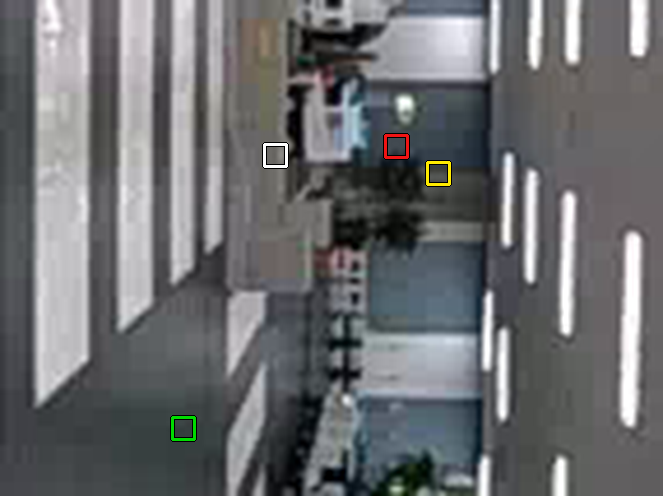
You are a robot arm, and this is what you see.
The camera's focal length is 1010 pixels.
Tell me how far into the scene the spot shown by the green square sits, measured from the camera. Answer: 5.46 m
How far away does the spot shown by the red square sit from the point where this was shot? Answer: 13.37 m
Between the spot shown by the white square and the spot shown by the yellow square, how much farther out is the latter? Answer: 6.21 m
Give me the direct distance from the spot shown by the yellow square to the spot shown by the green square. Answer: 8.42 m
